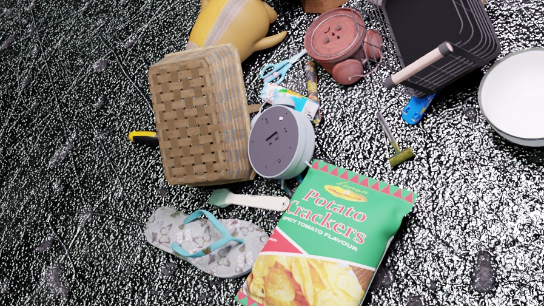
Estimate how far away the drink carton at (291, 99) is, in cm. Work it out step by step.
Edge pixels: (262, 89), (317, 112)
Actual size across the view ≈ 10.9 cm
Size in the image = √((317 − 262)² + (112 − 89)²) = 60 px
Focal length ≈ 560 px
Depth = focal length × actual size ÷ size in the image = 560 × 10.9 ÷ 60 = 101.7 cm
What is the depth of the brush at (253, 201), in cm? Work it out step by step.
Edge pixels: (209, 197), (289, 202)
Actual size across the view ≈ 13.4 cm
Size in the image = √((289 − 209)² + (202 − 197)²) = 80 px
Depth = focal length × actual size ÷ size in the image = 560 × 13.4 ÷ 80 = 93.8 cm
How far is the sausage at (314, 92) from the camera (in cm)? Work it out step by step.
Edge pixels: (309, 59), (316, 126)
Actual size across the view ≈ 12.4 cm
Size in the image = √((316 − 309)² + (126 − 59)²) = 67 px
Depth = focal length × actual size ÷ size in the image = 560 × 12.4 ÷ 67 = 103.6 cm
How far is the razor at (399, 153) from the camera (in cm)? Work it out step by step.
Edge pixels: (377, 111), (399, 164)
Actual size across the view ≈ 9.4 cm
Size in the image = √((399 − 377)² + (164 − 111)²) = 57 px
Depth = focal length × actual size ÷ size in the image = 560 × 9.4 ÷ 57 = 92.4 cm
